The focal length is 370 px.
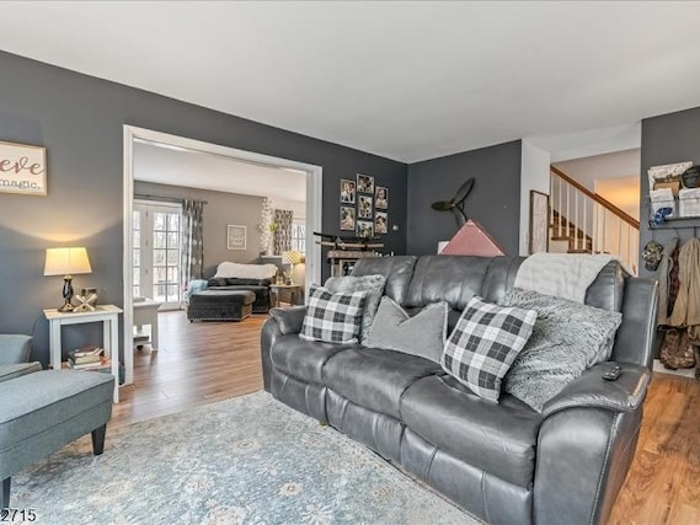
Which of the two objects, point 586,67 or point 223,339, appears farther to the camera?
point 223,339

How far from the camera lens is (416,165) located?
5.64 m

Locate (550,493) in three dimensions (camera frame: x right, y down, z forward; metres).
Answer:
(0.67, 0.77, 1.22)

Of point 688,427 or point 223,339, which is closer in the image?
point 688,427

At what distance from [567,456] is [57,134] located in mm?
3646

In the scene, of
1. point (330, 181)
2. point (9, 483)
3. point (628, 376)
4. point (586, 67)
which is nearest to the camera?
point (628, 376)

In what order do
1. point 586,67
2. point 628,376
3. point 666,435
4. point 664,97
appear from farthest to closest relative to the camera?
point 664,97 → point 586,67 → point 666,435 → point 628,376

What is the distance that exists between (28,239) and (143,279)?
4640 millimetres

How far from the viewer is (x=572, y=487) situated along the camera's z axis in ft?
3.82

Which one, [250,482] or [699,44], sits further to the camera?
[699,44]

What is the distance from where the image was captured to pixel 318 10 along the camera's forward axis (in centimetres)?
209

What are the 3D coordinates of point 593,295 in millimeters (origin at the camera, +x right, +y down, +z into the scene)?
(1169, 159, 1752)

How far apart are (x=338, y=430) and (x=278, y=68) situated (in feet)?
8.30

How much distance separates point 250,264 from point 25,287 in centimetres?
525

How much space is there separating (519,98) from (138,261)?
22.0ft

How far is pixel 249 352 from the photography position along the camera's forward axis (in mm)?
4187

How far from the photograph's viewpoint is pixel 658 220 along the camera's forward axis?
348 cm

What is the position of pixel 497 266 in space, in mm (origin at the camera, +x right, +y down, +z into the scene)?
(901, 22, 2248)

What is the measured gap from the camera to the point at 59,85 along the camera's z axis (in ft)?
9.37

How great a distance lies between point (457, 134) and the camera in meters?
4.30

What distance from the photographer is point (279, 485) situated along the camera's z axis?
1729 mm

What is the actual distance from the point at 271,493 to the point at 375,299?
1.32 m

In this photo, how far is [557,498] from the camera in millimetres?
1202
